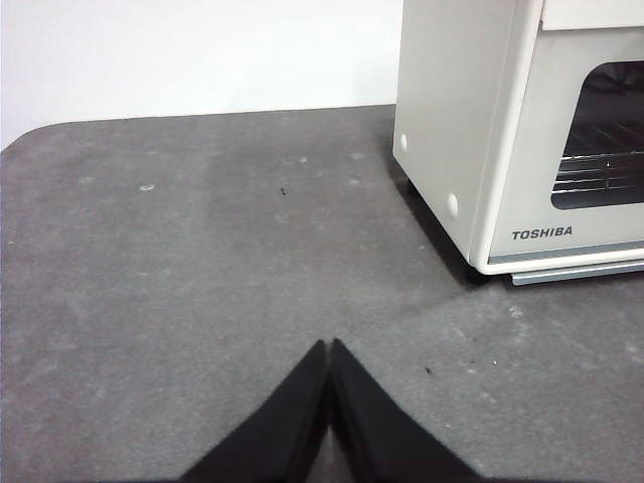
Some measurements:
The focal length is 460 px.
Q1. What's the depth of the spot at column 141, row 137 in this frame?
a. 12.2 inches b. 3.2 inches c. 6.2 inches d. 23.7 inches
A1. d. 23.7 inches

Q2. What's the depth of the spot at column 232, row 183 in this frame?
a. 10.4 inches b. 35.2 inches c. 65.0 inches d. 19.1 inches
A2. d. 19.1 inches

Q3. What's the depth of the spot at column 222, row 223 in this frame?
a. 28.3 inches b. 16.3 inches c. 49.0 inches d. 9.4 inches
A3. b. 16.3 inches

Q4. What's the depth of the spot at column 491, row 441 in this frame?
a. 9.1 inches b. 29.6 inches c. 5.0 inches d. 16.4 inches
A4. a. 9.1 inches

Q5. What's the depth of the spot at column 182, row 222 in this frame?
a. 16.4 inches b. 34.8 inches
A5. a. 16.4 inches

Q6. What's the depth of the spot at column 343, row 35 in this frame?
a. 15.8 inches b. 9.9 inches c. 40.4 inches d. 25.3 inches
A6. d. 25.3 inches

